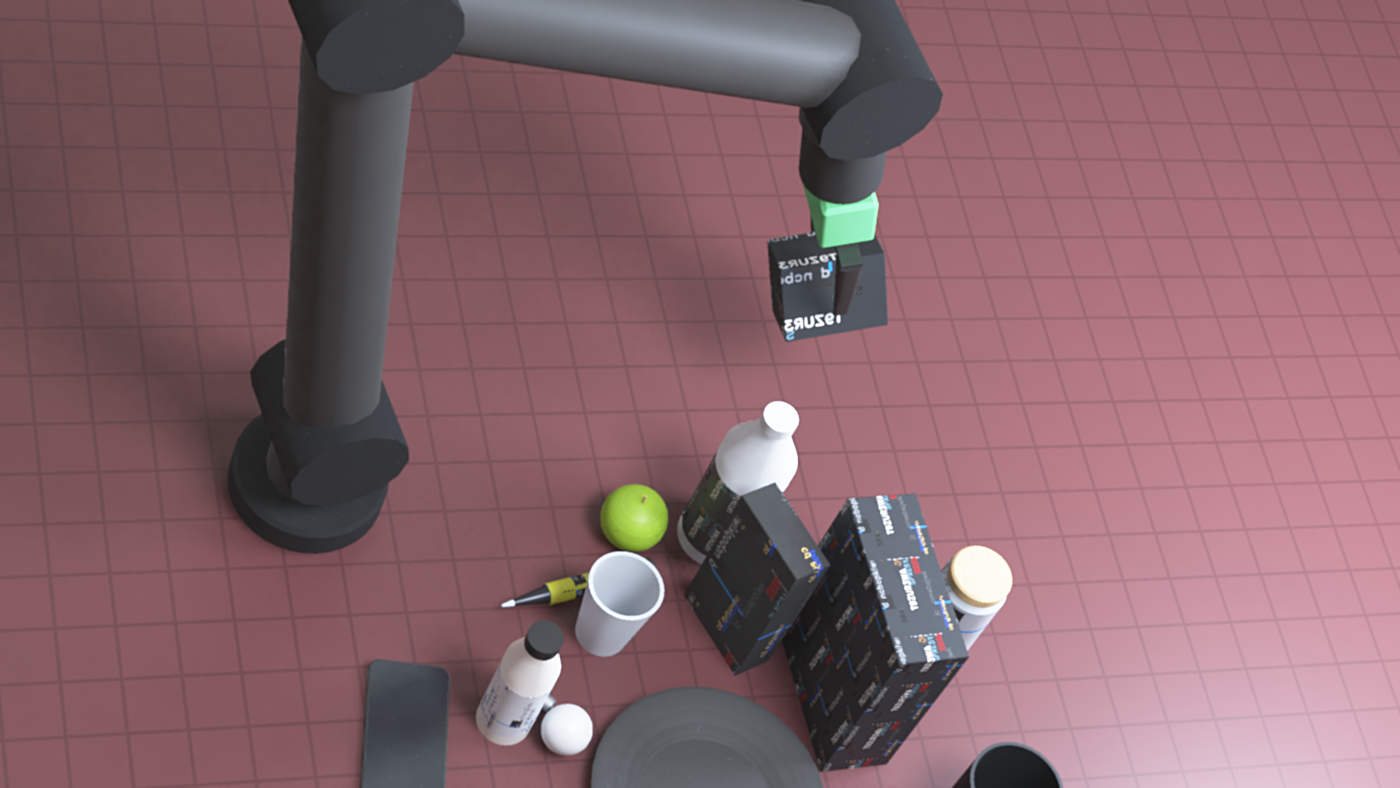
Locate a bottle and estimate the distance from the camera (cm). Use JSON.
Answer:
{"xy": [521, 684], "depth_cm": 232.8}

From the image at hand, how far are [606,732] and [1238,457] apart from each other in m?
0.752

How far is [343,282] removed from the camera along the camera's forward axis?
215.1 cm

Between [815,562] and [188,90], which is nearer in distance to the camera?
[815,562]

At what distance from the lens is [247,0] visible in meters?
2.770

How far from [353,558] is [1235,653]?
831 millimetres

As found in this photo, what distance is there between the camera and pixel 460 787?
7.807ft

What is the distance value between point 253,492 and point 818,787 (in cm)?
54.2

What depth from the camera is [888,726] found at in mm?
2434

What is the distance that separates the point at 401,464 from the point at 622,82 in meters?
0.607

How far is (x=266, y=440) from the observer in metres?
2.467

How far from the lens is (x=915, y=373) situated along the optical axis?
2756mm

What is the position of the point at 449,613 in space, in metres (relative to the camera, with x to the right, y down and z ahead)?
(-0.215, 0.188, 2.466)

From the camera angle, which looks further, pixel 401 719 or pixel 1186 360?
pixel 1186 360

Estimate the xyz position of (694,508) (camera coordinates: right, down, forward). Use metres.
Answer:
(-0.005, 0.101, 2.534)

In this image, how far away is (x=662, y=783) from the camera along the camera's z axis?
2.431 m

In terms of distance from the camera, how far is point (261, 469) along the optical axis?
2.450 metres

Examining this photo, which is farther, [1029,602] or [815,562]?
[1029,602]
